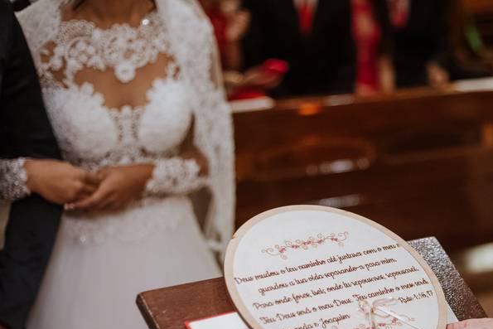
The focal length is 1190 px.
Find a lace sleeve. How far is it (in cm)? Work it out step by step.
Location: (175, 177)
Opposite edges: (147, 183), (200, 171)
Size in the image = √((200 − 147)² + (183 − 171)²) = 54 px
Actual size ≈ 10.2 cm
Distance = focal length × actual size / size in the image = 1190 × 10.2 / 54 = 224.8 cm
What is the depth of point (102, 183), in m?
2.100
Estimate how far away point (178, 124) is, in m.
2.196
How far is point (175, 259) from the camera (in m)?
2.258
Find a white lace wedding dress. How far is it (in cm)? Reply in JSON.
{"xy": [112, 263], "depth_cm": 220.9}
